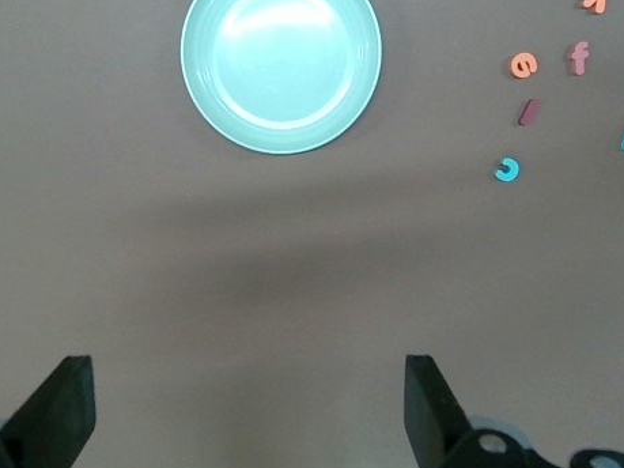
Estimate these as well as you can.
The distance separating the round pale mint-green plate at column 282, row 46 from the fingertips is 16.3 in.
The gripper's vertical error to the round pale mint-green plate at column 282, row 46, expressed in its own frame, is 6.0 in up.
